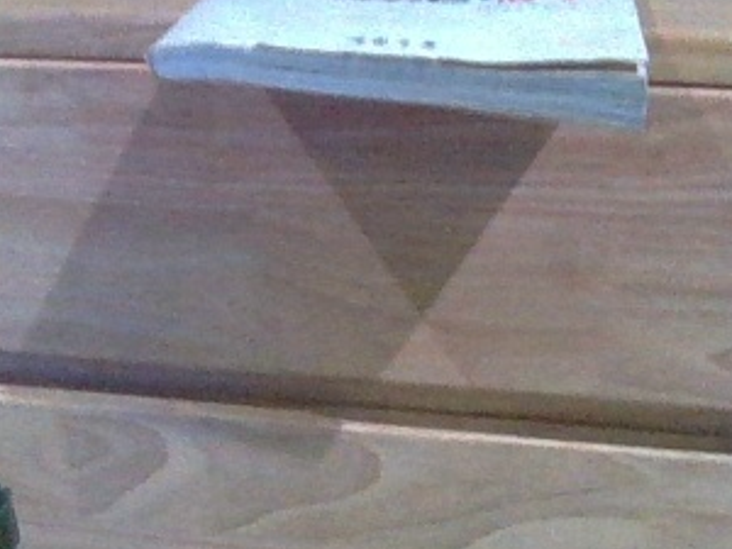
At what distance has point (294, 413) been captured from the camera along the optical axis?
430 millimetres

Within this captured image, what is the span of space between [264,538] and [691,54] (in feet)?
0.95

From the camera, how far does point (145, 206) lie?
14.74 inches

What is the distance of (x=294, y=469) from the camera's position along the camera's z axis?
44.1 centimetres

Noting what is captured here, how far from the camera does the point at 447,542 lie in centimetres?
45.7

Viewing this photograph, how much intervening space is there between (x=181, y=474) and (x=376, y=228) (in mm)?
165

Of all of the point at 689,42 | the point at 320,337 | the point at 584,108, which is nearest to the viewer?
the point at 584,108

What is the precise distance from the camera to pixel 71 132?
361mm

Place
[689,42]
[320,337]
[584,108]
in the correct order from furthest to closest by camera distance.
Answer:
[320,337] → [689,42] → [584,108]

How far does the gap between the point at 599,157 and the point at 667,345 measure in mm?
86

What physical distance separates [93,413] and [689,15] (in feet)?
0.97

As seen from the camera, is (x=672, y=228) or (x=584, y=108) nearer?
(x=584, y=108)

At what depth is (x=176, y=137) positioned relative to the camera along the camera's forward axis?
14.09 inches

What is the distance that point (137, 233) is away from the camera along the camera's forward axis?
0.38 metres

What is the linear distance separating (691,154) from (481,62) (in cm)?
11.2

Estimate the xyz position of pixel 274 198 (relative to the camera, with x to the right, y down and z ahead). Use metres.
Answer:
(-0.035, -0.028, 0.366)

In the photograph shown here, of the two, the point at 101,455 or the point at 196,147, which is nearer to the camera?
the point at 196,147

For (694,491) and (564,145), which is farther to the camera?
(694,491)

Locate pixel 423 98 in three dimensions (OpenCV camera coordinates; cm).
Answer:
(1.6, -4.9, 27.2)

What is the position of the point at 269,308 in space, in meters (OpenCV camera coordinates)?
(-0.039, 0.014, 0.393)

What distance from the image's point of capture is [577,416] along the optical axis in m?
0.42

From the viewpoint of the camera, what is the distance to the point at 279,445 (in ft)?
1.43

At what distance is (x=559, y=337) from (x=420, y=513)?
0.382 ft
